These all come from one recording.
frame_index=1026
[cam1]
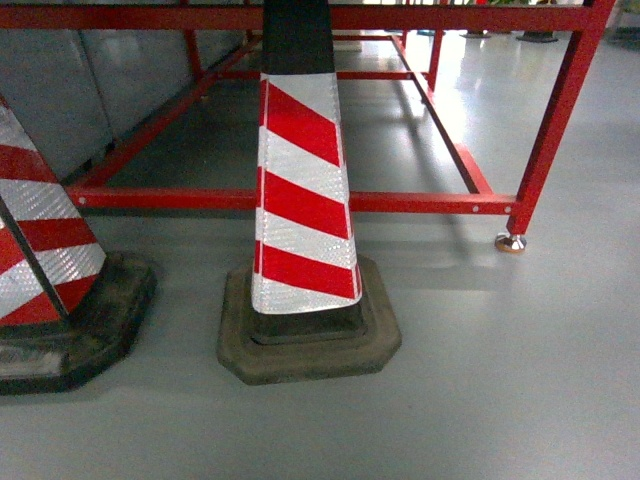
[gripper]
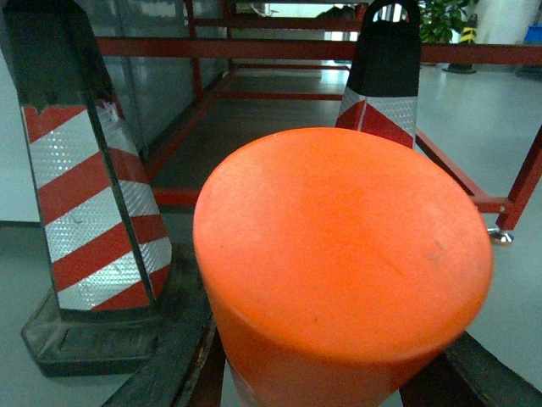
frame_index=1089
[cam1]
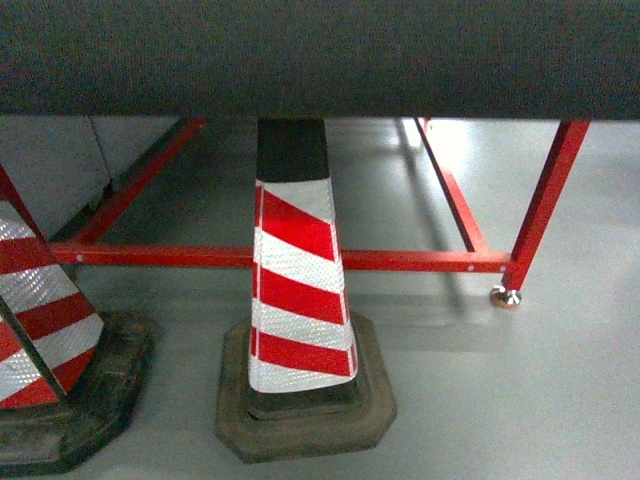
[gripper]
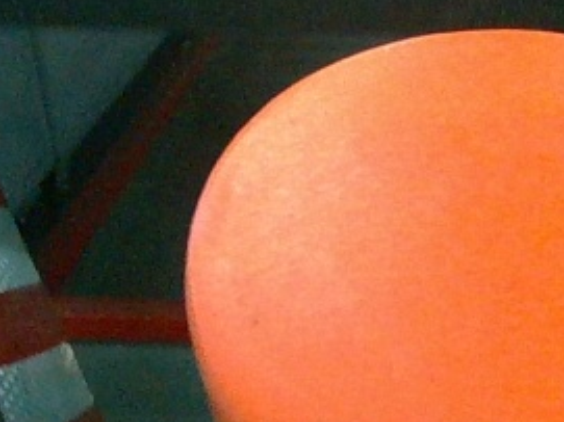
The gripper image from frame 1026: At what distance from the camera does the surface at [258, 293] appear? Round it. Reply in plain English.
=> The distance between the camera and the surface at [258, 293] comes out to 7 cm.
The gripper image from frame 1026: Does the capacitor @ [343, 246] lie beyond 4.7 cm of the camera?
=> Yep.
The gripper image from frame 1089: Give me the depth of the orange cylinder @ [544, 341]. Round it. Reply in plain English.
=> Looking through the camera, the orange cylinder @ [544, 341] is about 5 cm away.
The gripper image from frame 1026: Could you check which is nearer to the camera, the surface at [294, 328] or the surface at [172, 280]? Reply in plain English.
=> Comparing the surface at [294, 328] with the surface at [172, 280], the nearer to the camera is the surface at [294, 328].
